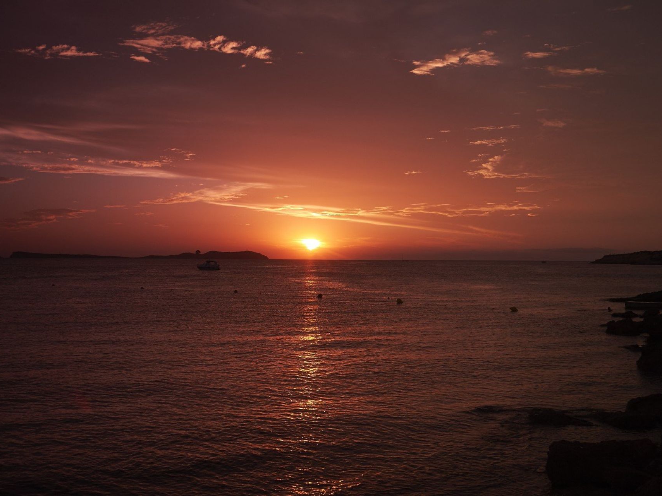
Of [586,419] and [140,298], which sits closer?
[586,419]

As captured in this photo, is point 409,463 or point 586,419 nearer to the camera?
point 409,463

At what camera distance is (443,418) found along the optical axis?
19304 mm

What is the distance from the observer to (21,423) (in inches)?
712

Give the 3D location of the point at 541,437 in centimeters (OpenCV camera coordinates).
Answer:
(715, 645, 1733)

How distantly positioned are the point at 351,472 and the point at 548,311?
54652 millimetres

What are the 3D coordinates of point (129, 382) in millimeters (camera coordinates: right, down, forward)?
(-9516, 6403, 23953)

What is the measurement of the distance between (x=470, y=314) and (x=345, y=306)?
61.9ft

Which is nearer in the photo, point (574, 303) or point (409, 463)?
point (409, 463)

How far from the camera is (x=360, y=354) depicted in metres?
33.0

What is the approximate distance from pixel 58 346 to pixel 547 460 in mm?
31092

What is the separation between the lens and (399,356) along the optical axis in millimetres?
31867

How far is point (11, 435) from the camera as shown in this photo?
16802mm

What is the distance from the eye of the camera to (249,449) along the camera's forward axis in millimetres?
16019

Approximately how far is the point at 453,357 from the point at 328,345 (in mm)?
9413

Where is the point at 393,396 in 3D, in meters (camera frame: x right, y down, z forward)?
(2.75, 6.54, 22.29)

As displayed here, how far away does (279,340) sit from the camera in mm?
38710

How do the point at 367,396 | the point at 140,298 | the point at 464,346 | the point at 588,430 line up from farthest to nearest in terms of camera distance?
the point at 140,298 > the point at 464,346 > the point at 367,396 > the point at 588,430

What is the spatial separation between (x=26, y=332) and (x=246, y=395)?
26628 mm

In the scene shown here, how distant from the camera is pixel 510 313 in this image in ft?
197

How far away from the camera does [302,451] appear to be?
16004 millimetres

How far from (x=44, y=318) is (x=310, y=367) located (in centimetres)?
3398

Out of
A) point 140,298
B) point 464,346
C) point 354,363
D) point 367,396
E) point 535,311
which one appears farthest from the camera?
point 140,298
